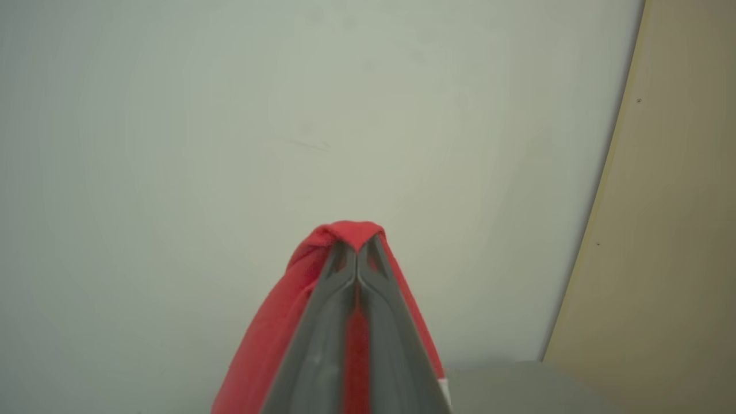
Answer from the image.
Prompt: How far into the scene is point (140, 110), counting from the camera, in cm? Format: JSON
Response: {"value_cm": 37.5}

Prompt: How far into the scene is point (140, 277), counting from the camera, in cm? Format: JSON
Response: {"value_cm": 43.3}

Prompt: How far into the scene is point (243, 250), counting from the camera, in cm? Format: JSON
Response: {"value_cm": 47.0}

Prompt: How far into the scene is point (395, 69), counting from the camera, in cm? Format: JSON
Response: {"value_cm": 46.7}

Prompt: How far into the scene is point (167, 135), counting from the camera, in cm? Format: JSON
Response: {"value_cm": 39.3}

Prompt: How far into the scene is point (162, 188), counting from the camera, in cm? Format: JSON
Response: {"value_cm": 40.9}

